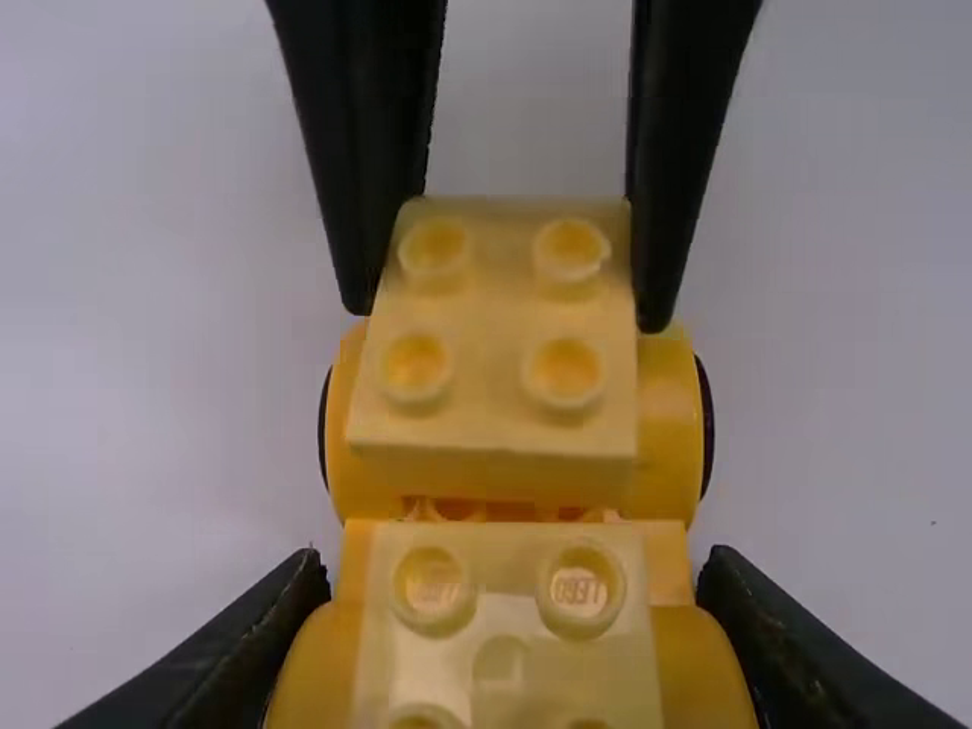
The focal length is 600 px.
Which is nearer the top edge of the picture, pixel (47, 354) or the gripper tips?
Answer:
pixel (47, 354)
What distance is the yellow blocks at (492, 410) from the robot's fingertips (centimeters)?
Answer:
roughly 4.2 cm
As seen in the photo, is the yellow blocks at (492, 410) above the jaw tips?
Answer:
yes
